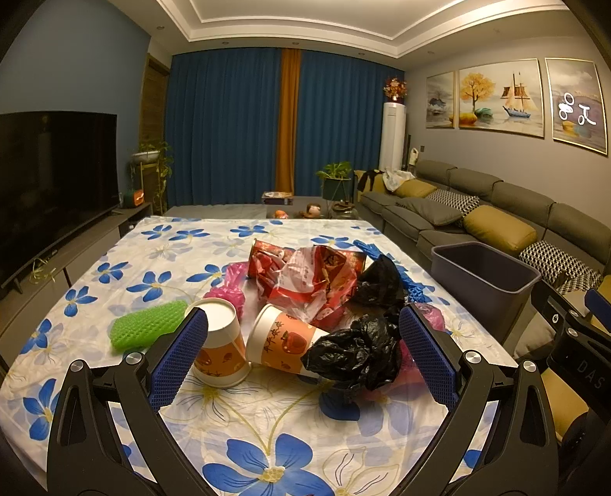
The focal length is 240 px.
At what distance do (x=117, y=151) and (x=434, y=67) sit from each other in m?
3.95

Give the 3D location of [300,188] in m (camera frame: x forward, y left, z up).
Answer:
(3.441, 0.074, 0.883)

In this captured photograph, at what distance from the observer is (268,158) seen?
10.452 feet

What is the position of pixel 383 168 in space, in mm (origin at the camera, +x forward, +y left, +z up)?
(3263, -1166, 1180)

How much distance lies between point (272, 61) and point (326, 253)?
3.51 meters

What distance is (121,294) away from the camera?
32.9 cm

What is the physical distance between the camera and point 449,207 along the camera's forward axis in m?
1.79

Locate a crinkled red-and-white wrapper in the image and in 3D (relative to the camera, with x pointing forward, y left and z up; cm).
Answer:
(306, 282), at (32.7, -0.2, -4.8)

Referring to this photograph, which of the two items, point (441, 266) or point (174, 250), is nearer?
point (441, 266)

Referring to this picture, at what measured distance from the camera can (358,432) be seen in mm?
176

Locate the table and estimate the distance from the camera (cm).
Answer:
[159, 264], 44.2 cm

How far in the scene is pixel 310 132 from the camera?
3125mm

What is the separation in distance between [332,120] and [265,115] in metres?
0.97

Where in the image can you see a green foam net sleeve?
(145,324)

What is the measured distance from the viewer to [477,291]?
1.123 feet

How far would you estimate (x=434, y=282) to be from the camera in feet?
1.47

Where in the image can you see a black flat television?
[46, 179]

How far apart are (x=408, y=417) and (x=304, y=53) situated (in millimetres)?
3859

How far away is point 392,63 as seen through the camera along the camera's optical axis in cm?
263.3

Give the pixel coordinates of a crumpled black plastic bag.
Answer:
[357,356]

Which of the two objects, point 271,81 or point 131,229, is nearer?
point 131,229

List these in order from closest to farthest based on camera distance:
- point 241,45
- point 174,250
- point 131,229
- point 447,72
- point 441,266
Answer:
point 441,266
point 174,250
point 131,229
point 447,72
point 241,45
